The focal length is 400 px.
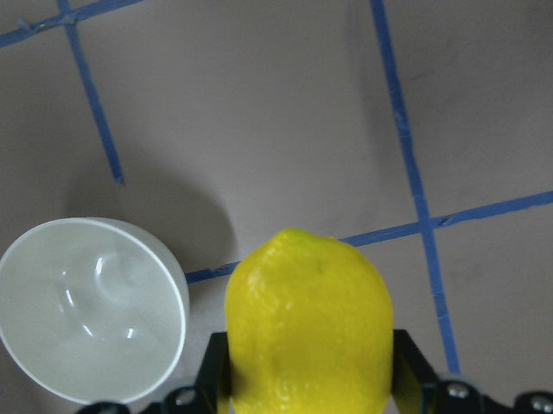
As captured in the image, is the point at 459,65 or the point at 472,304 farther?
the point at 472,304

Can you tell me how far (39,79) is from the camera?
1.109 feet

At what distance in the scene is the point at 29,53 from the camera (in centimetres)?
33.4

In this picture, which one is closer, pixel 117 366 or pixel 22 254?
pixel 22 254

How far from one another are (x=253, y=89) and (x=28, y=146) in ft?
0.67

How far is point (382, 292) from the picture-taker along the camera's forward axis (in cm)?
14.6

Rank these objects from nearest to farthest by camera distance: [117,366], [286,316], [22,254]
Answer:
[286,316] < [22,254] < [117,366]

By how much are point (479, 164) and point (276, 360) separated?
0.27 m

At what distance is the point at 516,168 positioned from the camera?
1.055ft

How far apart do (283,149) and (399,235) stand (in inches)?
4.79

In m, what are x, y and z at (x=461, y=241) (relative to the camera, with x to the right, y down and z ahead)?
(0.154, 0.029, 0.337)

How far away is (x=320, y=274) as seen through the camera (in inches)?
5.42

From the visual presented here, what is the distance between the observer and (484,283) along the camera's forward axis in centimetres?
34.2

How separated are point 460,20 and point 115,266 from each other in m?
0.35

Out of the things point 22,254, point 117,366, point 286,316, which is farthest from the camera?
point 117,366

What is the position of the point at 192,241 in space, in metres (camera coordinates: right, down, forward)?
(-0.076, 0.031, 0.356)

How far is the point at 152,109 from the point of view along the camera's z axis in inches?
13.20

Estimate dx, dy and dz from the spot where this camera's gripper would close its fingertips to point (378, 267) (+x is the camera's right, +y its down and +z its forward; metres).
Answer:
(0.075, -0.005, 0.187)

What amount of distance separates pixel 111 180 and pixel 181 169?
6.4 cm

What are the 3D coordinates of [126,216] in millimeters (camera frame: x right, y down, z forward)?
(-135, 9, 357)

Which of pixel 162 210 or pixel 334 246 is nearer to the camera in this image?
pixel 334 246

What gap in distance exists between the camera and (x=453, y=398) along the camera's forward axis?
0.10 m

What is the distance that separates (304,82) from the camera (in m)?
0.32

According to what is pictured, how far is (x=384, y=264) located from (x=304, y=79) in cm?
16.8

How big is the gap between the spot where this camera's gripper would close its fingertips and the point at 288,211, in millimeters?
191

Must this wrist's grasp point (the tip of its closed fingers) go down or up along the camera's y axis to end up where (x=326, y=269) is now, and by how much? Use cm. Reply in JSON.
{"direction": "up", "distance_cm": 3.6}

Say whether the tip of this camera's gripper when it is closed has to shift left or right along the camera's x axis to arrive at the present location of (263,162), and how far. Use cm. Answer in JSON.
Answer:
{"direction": "left", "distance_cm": 2.4}
